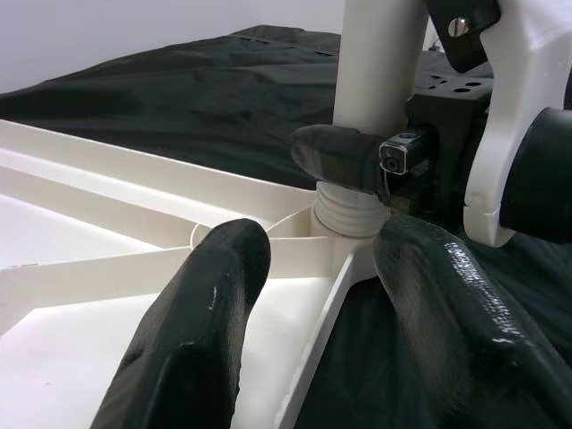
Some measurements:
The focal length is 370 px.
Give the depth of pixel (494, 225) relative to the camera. 4.5 in
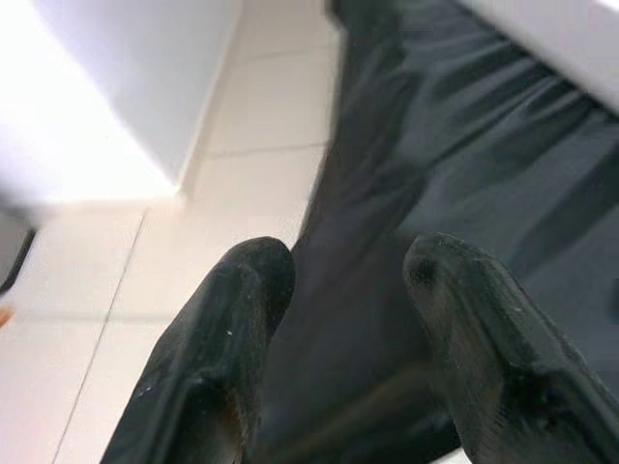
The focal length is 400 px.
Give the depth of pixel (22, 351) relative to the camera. 35.2 in
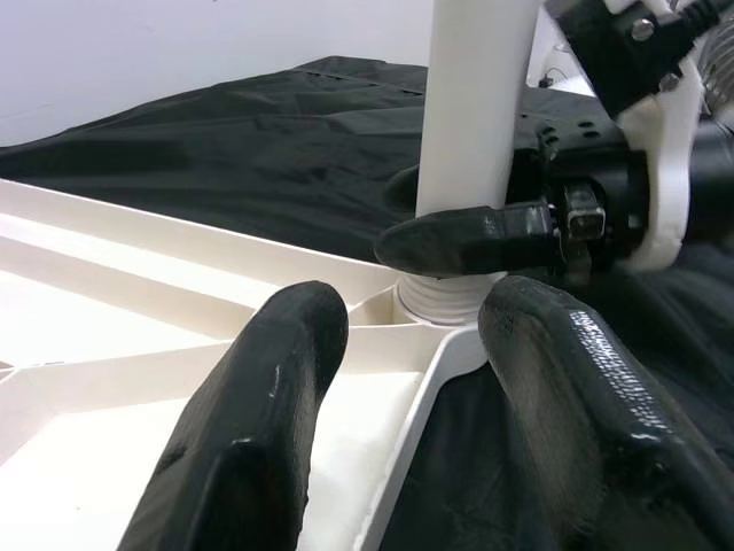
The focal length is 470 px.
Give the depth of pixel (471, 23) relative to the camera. 5.4 in
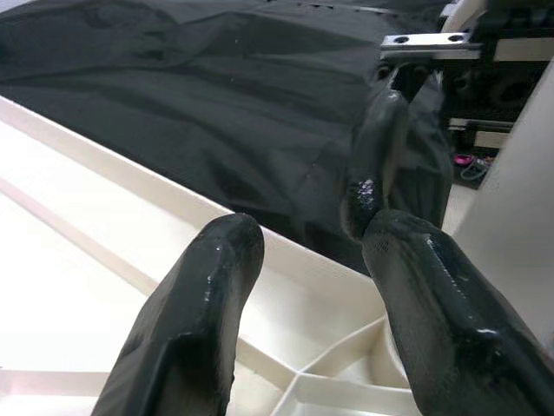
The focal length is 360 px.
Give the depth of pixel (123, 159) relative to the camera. 10.2 in
